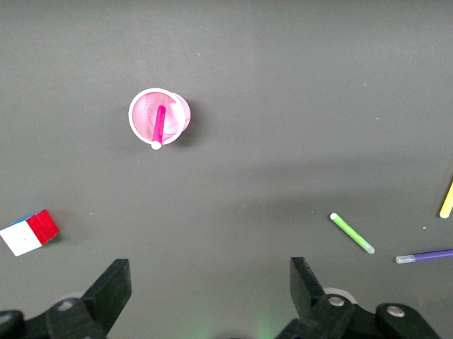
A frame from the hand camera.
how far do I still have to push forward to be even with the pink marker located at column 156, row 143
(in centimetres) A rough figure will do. 27 centimetres
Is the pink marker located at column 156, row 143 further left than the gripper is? Yes
